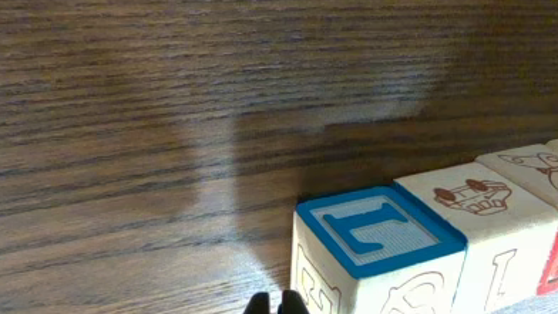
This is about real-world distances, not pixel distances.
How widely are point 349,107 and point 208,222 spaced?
0.044 metres

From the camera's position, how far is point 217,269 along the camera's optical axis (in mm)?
117

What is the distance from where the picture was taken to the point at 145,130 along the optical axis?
0.095m

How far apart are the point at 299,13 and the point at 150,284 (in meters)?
0.072

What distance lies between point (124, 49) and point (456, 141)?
3.68 inches

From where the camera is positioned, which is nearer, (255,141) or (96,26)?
(96,26)

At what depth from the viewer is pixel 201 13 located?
0.294 feet

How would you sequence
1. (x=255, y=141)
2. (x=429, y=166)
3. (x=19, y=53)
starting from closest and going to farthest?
(x=19, y=53) → (x=255, y=141) → (x=429, y=166)

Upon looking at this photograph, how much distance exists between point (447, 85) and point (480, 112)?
0.056 feet

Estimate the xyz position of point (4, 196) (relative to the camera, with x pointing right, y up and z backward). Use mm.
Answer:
(-53, -8, -89)

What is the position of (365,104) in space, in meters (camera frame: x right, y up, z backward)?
(0.021, 0.013, -0.114)

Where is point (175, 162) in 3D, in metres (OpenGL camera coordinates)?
(-0.022, -0.001, -0.100)

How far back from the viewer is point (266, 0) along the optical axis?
3.69 inches

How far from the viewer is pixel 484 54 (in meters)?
0.123

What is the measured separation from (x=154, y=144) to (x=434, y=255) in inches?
2.55

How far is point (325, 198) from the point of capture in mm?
119

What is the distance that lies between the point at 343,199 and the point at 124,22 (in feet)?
0.219

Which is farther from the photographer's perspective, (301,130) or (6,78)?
(301,130)

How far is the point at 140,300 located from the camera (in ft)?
0.366

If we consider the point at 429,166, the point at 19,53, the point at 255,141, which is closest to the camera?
the point at 19,53

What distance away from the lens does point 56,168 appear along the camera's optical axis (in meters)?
0.091

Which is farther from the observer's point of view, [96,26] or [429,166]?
[429,166]

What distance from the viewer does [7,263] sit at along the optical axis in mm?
95
